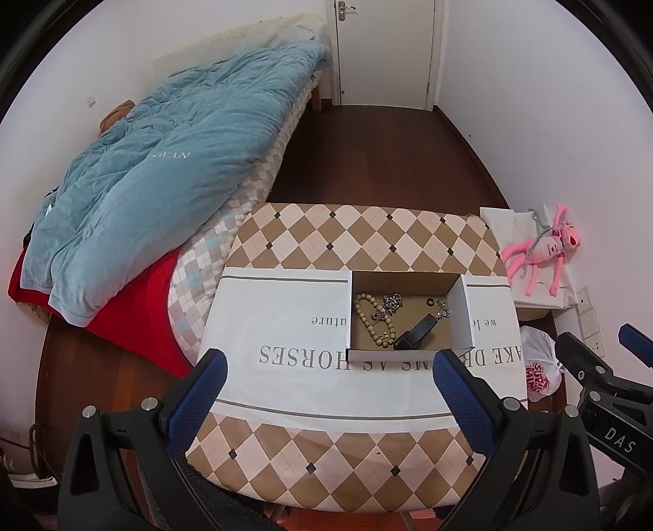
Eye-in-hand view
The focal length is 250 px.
(1) Where along the depth axis is the point at (x=181, y=201), counting from the camera in cm? No need to be exact.
Solution: 40 cm
(2) Compute the depth of the point at (x=234, y=262) in camera coordinates. [cm] No need to be exact.
Solution: 47 cm
(3) The point at (x=429, y=480): less than 50 cm from camera? (yes/no)
Solution: Yes
(4) How much distance lies between the point at (x=181, y=201) and the point at (x=353, y=128), point to point in cm? No need to be exact.
Solution: 158 cm
(5) Tell me the distance from the viewpoint to the point at (x=438, y=152). [cm] No need to be exact.
Solution: 141 cm
(6) How distant is the point at (x=438, y=152) from the point at (x=234, y=262) in cm? No need to be exact.
Solution: 154 cm
